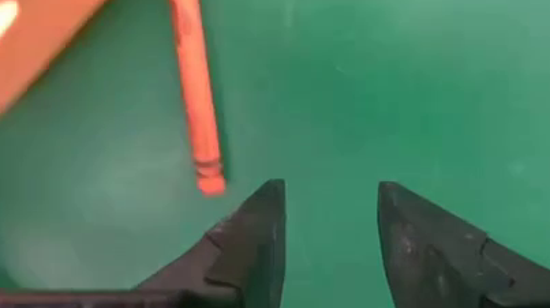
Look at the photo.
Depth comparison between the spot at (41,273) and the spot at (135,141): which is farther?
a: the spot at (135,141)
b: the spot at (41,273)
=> b: the spot at (41,273)
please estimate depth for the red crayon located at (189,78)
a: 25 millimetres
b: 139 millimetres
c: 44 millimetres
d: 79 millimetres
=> b: 139 millimetres
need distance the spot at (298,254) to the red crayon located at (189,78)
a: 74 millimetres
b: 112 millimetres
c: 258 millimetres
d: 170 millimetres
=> a: 74 millimetres
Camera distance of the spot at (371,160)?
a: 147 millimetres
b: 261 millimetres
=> a: 147 millimetres
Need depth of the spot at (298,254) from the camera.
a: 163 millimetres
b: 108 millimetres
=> a: 163 millimetres
